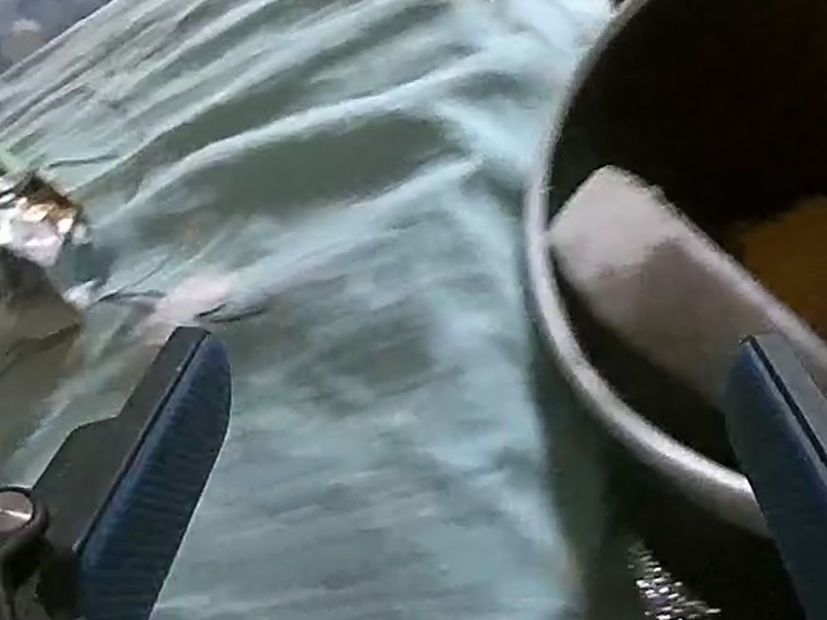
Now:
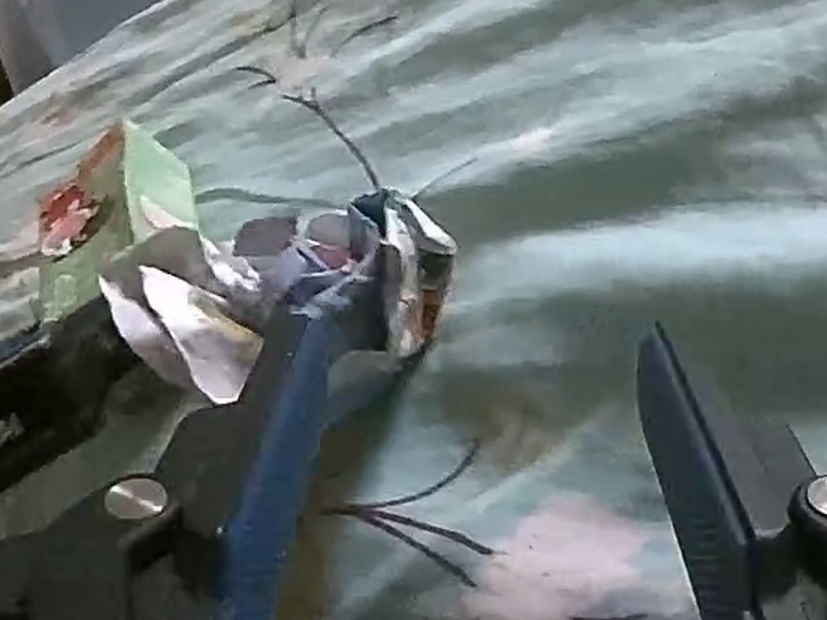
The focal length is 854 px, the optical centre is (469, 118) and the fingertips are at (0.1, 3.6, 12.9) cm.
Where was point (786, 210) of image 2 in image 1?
[329, 107]
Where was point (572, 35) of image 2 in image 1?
[254, 35]
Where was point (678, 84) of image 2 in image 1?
[294, 51]
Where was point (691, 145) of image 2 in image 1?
[293, 79]
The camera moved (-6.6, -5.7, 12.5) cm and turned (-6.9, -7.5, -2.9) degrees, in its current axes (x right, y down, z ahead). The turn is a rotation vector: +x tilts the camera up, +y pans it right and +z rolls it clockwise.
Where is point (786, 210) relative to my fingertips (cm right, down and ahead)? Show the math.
Same point in image 1: (329, 107)
Lens distortion: large, but it has little effect on this depth
Corrected for the turn = (329, 107) rotated by (6.9, 7.5, 2.9) degrees = (445, 0)
Parallax in x = 445 - 786 = -341 px
Pixels from centre = 445 - 469 = -24 px
Depth = (focal length × move right - pixels from centre × move ahead) / parallax = (854 × (-6.6) - (-24) × 12.5) / (-341) = (-5636.4 - (-300)) / (-341) = -5336.4 / (-341) = 15.6 cm
Right of the camera ≈ 6.2 cm
Down from the camera ≈ 1.8 cm
From the fingertips = (right, down, depth) - fingertips = (6.2, 1.8, 15.6) - (0.1, 3.6, 12.9) = (6.1, -1.8, 2.7) cm
Between the fingers? no
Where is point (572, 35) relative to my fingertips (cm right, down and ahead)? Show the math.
Same point in image 1: (254, 35)
Lens distortion: small
Corrected for the turn = (254, 35) rotated by (6.9, 7.5, 2.9) degrees = (374, -75)
Parallax in x = 374 - 572 = -198 px
Pixels from centre = 374 - 469 = -95 px
Depth = (focal length × move right - pixels from centre × move ahead) / parallax = (854 × (-6.6) - (-95) × 12.5) / (-198) = (-5636.4 - (-1187.5)) / (-198) = -4448.9 / (-198) = 22.5 cm
Right of the camera = (x - centre x) × depth / focal length = (572 - 469) × 22.5 / 854 = 2.7 cm
Down from the camera = (y - centre y) × depth / focal length = (35 - 118) × 22.5 / 854 = -2.2 cm
From the fingertips = (right, down, depth) - fingertips = (2.7, -2.2, 22.5) - (0.1, 3.6, 12.9) = (2.6, -5.8, 9.6) cm
Between the fingers? no
